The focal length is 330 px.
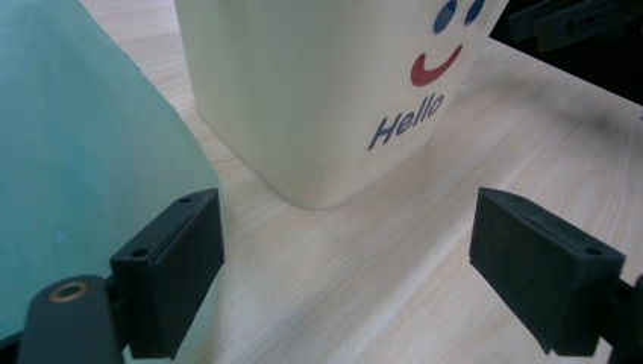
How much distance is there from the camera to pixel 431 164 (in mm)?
240

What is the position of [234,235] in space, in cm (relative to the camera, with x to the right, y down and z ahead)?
(-4.6, 2.8, 17.5)

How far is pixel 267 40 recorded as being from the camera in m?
0.13

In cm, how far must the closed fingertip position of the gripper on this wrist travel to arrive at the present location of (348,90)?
4.5

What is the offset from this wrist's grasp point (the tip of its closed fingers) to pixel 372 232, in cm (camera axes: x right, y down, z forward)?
(2.0, 2.2, 7.7)

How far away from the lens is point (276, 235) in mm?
179

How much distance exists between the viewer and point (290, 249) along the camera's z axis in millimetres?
174

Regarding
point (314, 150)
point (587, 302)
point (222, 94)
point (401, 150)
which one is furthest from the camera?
point (401, 150)

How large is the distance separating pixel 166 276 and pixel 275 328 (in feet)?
0.30

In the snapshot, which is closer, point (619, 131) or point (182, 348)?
point (182, 348)

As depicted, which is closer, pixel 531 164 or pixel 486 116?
pixel 531 164

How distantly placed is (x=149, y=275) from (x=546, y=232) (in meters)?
0.08

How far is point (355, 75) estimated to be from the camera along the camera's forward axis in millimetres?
122

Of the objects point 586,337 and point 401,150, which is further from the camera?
point 401,150

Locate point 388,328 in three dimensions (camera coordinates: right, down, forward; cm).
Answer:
(3.2, 6.9, 15.4)

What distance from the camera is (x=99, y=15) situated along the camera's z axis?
0.31 meters

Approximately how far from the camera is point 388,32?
0.12 m

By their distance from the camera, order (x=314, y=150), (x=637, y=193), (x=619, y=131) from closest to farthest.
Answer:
(x=314, y=150) → (x=637, y=193) → (x=619, y=131)

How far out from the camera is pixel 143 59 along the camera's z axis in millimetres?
273

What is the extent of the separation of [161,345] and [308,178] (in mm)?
114

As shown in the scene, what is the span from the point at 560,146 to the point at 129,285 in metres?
0.33

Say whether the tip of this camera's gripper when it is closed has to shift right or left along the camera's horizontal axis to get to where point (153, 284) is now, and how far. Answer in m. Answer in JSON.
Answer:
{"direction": "left", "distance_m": 0.042}

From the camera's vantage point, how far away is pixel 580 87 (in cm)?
37.6

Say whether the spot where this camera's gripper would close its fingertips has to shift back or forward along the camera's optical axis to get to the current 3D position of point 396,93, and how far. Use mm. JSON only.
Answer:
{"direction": "forward", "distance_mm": 39}

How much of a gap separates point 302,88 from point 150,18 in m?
0.28

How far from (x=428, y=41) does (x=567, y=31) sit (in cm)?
15.9

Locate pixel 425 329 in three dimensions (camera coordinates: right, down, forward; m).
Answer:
(0.049, 0.070, 0.156)
